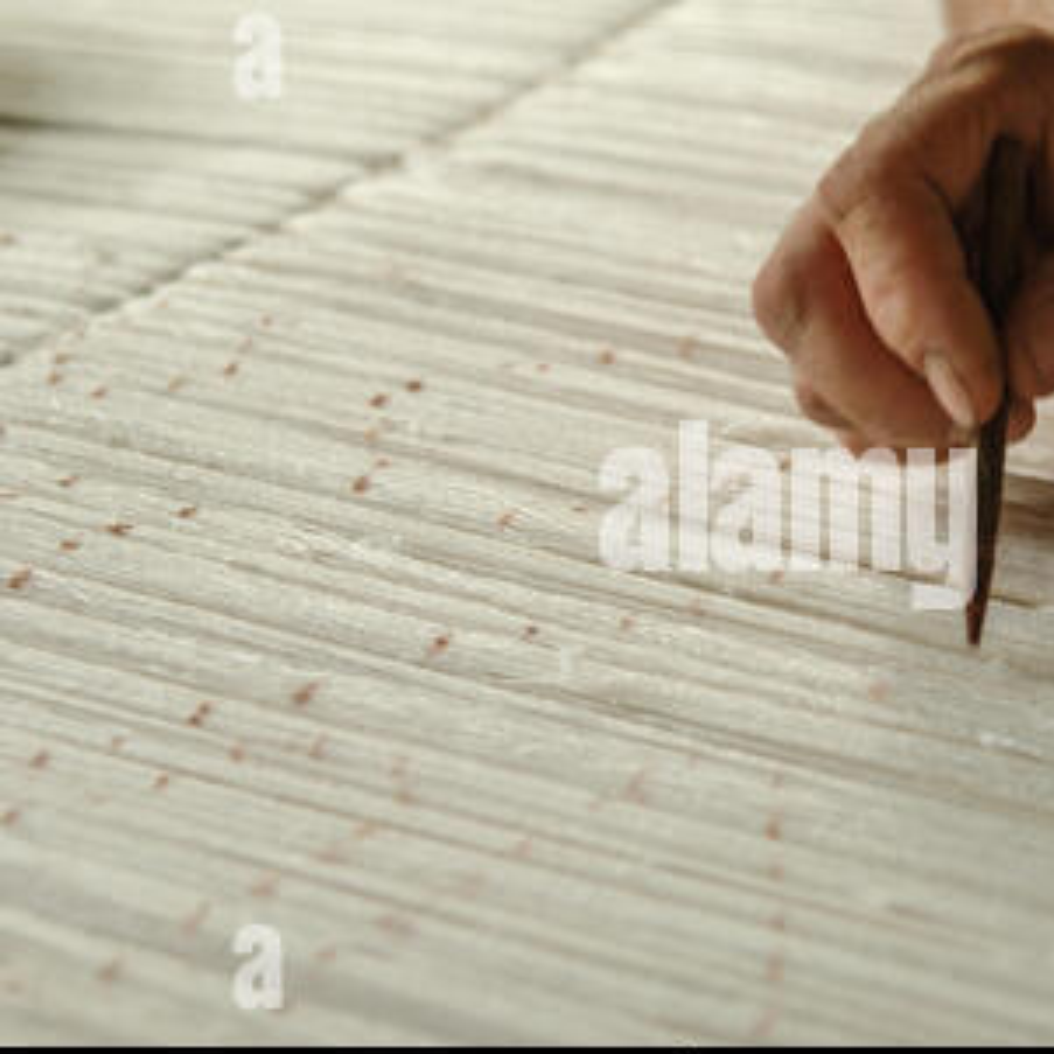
distance camera the dark pencil
In m, please.
0.506 m
